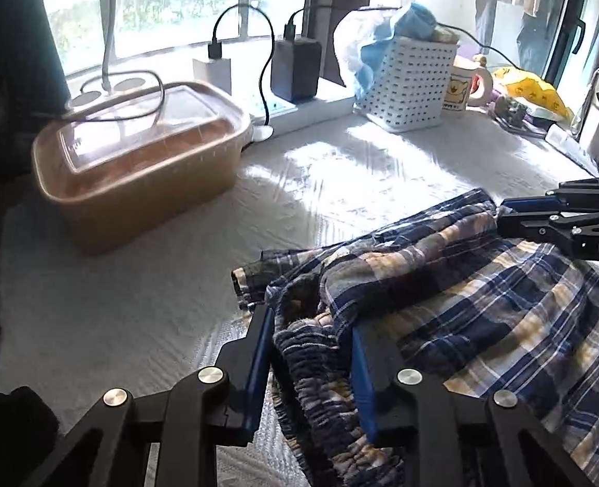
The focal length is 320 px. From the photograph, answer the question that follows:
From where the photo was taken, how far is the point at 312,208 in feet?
0.800

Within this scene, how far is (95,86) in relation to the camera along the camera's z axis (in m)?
0.231

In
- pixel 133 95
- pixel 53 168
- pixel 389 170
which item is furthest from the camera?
pixel 389 170

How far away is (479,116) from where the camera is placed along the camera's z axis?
40.6cm

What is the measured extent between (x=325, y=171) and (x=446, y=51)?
0.208m

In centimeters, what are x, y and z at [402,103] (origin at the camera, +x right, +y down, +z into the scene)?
(11.2, -15.4, 31.3)

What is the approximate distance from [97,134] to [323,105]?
0.775 ft

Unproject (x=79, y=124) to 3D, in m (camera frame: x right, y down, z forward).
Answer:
(-0.166, -0.088, 0.186)

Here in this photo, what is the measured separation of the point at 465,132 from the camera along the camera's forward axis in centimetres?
36.2

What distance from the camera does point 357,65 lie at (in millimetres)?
318

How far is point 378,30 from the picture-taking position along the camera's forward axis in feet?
0.893

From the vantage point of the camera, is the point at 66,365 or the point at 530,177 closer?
the point at 66,365

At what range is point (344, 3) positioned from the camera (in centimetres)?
33.2

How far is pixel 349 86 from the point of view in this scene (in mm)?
357

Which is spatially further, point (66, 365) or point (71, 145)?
point (71, 145)

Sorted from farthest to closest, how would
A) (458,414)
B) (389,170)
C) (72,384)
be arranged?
(389,170)
(72,384)
(458,414)

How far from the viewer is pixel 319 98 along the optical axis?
1.087 ft

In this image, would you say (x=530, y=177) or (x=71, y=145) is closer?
(x=71, y=145)

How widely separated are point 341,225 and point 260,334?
0.484 ft

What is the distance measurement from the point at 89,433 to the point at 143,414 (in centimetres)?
1.6

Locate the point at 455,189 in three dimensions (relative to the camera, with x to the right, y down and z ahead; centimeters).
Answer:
(14.8, -5.1, 27.5)

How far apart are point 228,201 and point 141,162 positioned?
3.11 inches

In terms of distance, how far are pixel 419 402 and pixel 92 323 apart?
0.593 ft
